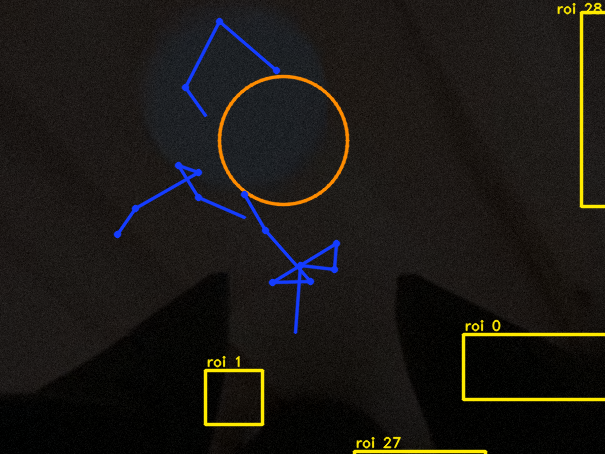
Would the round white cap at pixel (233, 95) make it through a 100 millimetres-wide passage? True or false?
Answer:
True.
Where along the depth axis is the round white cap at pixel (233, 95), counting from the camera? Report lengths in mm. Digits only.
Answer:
118
